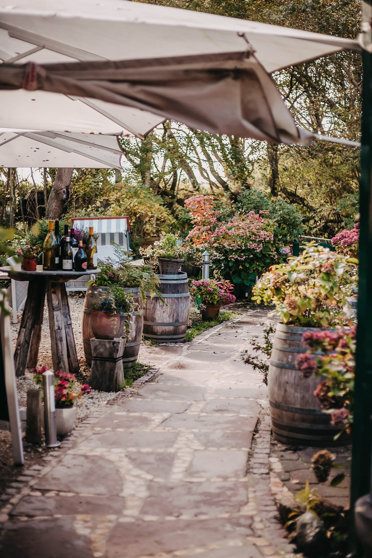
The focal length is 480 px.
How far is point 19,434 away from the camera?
258 cm

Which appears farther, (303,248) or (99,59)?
(303,248)

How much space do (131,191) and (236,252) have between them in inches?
144

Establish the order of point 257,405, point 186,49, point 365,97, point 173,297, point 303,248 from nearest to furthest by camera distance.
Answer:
point 365,97
point 186,49
point 257,405
point 173,297
point 303,248

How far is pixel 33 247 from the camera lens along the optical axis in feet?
14.4

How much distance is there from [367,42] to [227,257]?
287 inches

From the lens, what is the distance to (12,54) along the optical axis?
2980 mm

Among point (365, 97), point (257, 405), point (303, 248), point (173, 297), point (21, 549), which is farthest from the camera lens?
point (303, 248)

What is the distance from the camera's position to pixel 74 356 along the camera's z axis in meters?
4.43

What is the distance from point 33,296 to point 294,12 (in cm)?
989

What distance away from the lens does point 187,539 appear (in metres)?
2.02

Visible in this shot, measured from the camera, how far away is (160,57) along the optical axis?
69.1 inches

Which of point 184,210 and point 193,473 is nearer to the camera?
point 193,473

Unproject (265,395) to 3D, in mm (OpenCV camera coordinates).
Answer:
(660, 964, 3982)

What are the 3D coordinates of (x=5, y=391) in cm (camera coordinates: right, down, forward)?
(-96, 60, 256)

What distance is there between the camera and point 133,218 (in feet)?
37.0

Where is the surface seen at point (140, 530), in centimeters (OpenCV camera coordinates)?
(-20, 109, 208)

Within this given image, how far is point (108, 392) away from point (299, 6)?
10490mm

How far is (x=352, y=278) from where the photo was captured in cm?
370

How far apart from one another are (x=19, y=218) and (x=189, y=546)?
10.8m

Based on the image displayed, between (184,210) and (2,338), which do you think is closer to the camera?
(2,338)

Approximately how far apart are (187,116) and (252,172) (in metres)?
11.2

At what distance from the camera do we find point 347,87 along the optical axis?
11.4 metres
